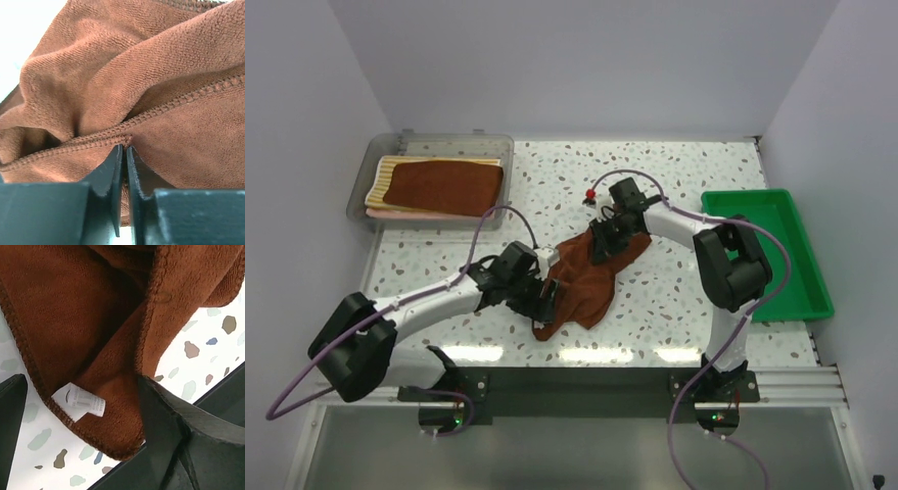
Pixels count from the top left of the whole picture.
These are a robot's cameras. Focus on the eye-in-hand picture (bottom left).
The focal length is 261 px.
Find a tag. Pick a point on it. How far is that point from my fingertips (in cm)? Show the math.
Where the fingertips would meet: pixel (81, 379), depth ≈ 14.8 cm
Tag: pixel (80, 402), depth ≈ 16.6 cm
Ahead = object depth - fingertip depth = 16.6 - 14.8 = 1.8 cm
Right of the fingertips ≈ -0.2 cm
Down from the fingertips ≈ 1.8 cm
Total distance = sqrt(ahead^2 + right^2 + down^2) = sqrt(1.8^2 + (-0.2)^2 + 1.8^2) = 2.6 cm
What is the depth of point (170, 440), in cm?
8.8
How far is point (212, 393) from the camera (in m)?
0.24
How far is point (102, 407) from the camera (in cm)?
16.7
